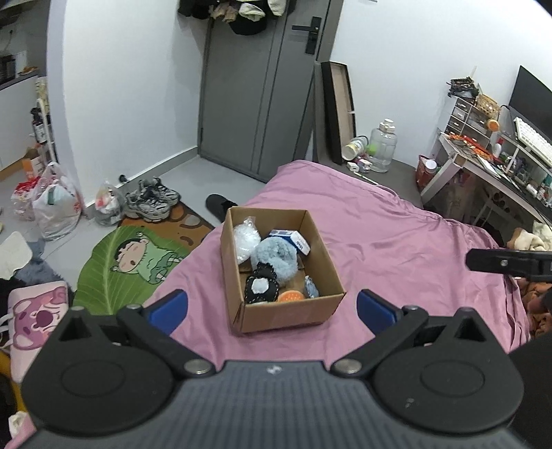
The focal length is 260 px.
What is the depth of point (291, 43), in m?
1.102
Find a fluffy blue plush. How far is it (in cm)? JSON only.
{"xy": [276, 259], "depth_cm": 44.3}
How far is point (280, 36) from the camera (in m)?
1.100
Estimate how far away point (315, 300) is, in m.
0.356
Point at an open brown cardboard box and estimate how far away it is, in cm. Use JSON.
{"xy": [276, 276], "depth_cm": 41.9}
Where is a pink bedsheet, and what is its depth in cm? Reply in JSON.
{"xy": [396, 248], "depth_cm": 60.2}
